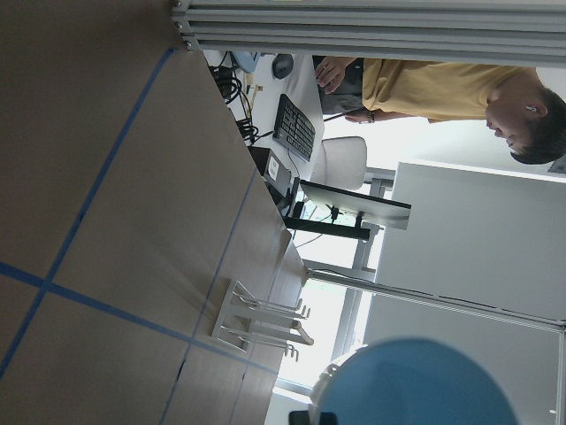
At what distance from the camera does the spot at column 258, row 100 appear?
44.7 inches.
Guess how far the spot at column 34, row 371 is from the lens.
17.3 inches.
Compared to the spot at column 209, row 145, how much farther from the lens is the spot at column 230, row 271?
7.3 inches.
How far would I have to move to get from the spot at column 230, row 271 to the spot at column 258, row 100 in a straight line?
19.7 inches.
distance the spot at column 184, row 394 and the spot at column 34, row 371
15.9 inches.
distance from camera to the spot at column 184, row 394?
31.3 inches.
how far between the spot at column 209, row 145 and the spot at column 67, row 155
11.8 inches.
